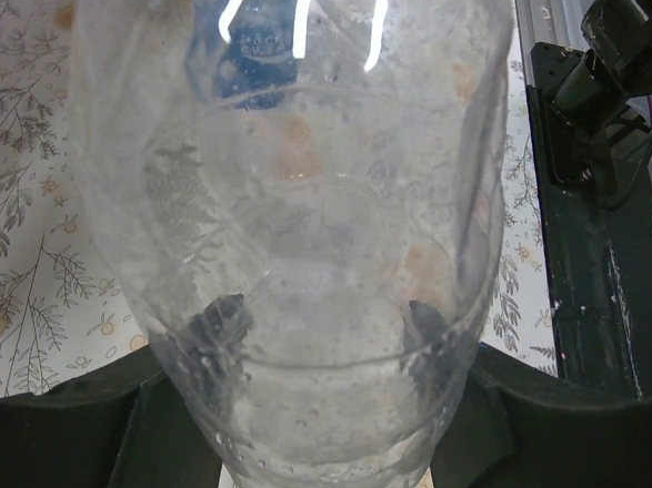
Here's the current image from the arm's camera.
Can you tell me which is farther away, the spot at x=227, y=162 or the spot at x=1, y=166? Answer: The spot at x=1, y=166.
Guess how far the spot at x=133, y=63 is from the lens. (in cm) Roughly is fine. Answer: Somewhere near 31 cm.
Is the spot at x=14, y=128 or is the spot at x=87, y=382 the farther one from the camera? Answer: It would be the spot at x=14, y=128.
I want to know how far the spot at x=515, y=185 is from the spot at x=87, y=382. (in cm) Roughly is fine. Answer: roughly 42 cm
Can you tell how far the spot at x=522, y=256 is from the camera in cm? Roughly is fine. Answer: I'd estimate 39 cm.
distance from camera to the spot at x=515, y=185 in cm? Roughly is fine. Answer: I'd say 42 cm.
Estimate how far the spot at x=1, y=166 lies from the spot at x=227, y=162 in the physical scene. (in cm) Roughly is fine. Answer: Looks like 20 cm.
